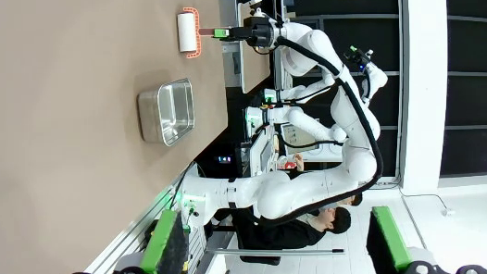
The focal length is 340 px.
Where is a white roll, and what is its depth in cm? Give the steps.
Position in the image: (187, 34)
Opposite edges: (185, 12), (188, 51)
Size in the image = sqrt((188 - 185)**2 + (51 - 12)**2) = 39 px
True size ~ 10.5 cm
Depth = focal length * true size / size in the image = 340 * 10.5 / 39 = 91.5 cm
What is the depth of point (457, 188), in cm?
417.1
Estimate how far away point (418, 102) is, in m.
4.03
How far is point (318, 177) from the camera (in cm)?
109.5
